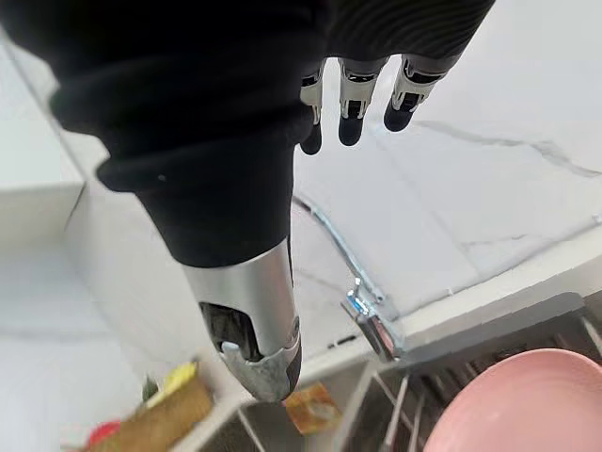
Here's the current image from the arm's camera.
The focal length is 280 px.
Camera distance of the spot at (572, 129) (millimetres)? Approximately 347 mm.
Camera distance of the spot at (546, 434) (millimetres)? Approximately 218 mm.
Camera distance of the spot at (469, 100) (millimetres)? Approximately 391 mm.
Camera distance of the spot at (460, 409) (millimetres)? Approximately 276 mm.
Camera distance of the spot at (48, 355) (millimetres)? Approximately 768 mm.
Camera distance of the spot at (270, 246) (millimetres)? Approximately 67 mm.
